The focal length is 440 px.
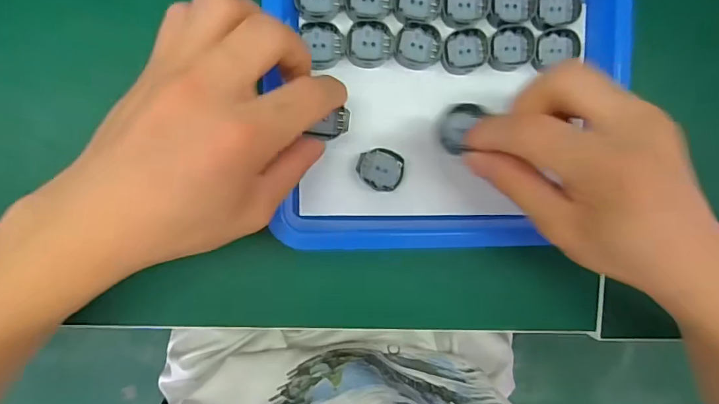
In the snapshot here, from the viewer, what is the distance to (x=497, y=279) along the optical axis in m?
0.31

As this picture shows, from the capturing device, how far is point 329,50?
26.3 centimetres

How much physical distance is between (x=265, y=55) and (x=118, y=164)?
73mm

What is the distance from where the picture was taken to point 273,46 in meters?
0.19

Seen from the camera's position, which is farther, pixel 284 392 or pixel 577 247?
pixel 284 392

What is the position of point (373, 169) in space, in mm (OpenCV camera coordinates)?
(9, -20, 271)

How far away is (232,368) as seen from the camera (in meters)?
0.33

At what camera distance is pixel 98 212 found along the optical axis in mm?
177

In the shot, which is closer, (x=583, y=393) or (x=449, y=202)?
(x=449, y=202)

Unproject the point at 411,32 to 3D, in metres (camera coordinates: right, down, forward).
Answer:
(0.032, -0.102, 0.267)

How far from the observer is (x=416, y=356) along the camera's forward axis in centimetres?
35.4

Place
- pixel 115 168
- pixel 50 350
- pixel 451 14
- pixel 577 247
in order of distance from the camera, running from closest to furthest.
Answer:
pixel 115 168 → pixel 577 247 → pixel 451 14 → pixel 50 350

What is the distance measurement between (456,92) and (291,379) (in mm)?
225

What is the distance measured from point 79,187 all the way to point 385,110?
16.7cm

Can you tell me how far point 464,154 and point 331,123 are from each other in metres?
0.07

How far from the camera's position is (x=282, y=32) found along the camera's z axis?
193 millimetres

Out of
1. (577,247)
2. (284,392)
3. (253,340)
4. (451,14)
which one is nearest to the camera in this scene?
(577,247)

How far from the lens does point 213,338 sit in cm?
36.6

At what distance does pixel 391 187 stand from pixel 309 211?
0.05 m

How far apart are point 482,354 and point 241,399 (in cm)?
20.5

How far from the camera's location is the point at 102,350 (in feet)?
3.26

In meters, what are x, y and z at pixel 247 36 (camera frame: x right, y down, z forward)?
(-0.046, -0.068, 0.183)

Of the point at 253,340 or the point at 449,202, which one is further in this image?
the point at 253,340
